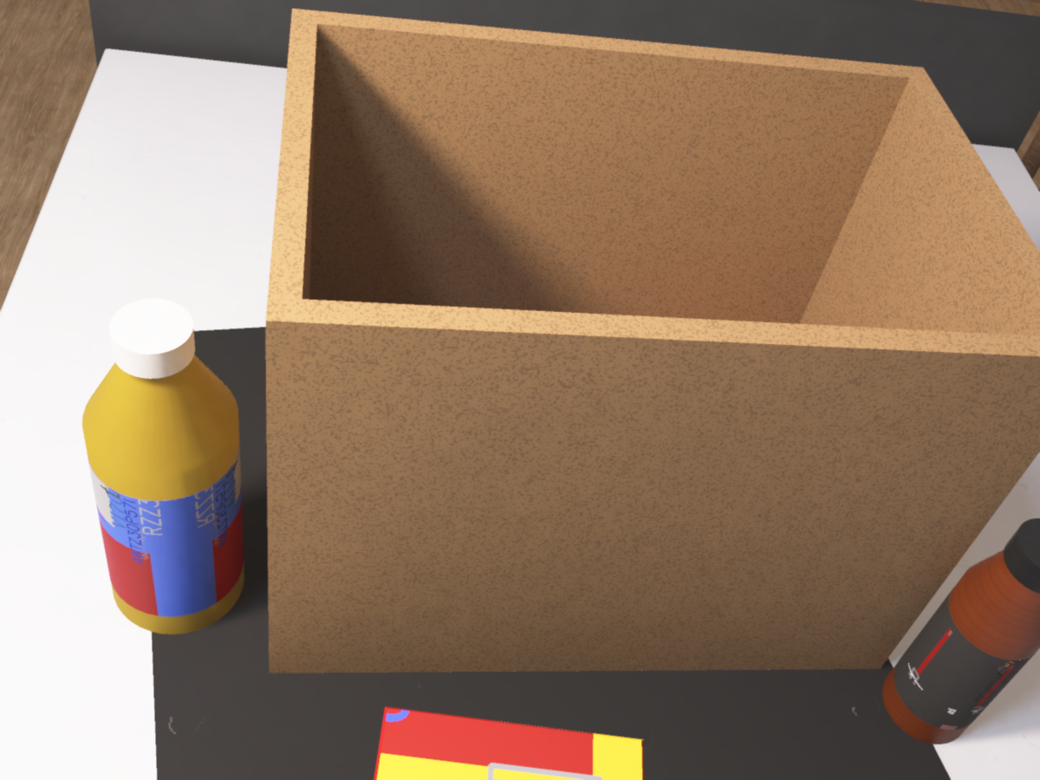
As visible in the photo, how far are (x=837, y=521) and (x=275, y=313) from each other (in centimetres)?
25.0

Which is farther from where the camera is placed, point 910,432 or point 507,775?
point 910,432

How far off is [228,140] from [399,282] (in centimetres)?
26.3

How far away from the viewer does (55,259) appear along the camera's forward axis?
2.247 ft

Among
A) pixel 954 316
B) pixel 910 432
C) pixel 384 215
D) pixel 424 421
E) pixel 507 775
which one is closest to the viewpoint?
pixel 507 775

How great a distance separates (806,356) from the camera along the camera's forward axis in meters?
0.398

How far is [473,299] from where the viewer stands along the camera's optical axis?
618 millimetres

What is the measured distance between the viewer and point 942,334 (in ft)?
1.344

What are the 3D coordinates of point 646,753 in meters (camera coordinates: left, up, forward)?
(-0.058, -0.166, 0.519)

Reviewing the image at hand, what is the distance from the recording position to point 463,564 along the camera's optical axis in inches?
18.51

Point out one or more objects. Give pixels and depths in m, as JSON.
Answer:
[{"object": "bottle", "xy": [165, 474], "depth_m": 0.443}]

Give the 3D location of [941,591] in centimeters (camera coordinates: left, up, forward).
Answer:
(-22.7, -10.9, 61.2)

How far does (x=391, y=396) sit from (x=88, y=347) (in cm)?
31.8

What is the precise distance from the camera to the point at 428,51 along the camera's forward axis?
0.507 meters

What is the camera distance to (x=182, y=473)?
0.446 metres

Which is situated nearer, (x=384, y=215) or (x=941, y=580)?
(x=941, y=580)

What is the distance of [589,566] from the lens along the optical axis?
48.0 cm

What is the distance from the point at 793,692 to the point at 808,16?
54.3 centimetres
